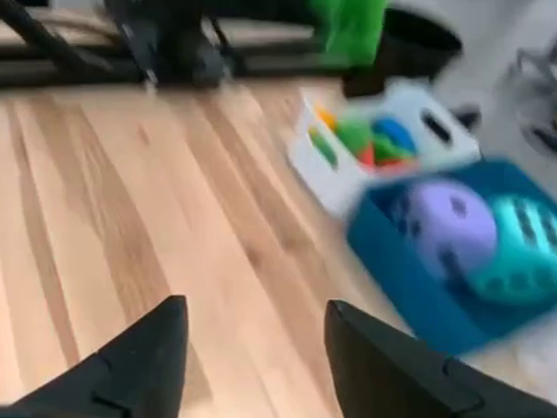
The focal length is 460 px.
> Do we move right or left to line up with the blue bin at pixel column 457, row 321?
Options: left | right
right
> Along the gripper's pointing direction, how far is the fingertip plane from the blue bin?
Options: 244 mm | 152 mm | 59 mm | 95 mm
244 mm
